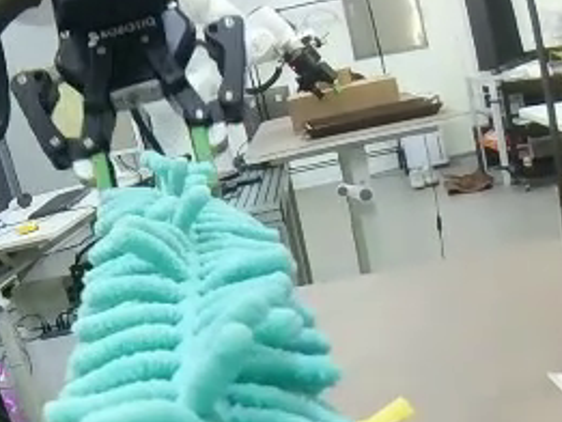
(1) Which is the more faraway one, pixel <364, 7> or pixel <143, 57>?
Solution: Pixel <364, 7>
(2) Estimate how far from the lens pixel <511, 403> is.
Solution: Approximately 0.51 m
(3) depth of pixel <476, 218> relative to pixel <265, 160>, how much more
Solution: Approximately 2.17 m
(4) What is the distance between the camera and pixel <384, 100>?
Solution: Approximately 2.37 m
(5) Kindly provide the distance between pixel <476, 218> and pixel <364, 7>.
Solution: Approximately 2.32 m
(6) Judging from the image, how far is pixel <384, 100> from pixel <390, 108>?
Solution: Approximately 0.14 m
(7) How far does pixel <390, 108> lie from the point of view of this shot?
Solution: Approximately 2.24 m
